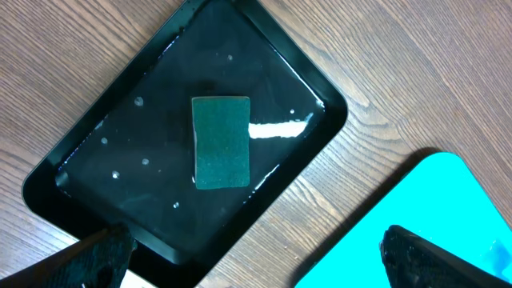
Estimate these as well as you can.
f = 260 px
Could a parallel gripper set to 90 mm close around the green sponge at (219, 112)? Return JSON.
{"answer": true}
How far does the green sponge at (219, 112) extend at its longest, in millimeters? Return JSON.
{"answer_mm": 91}
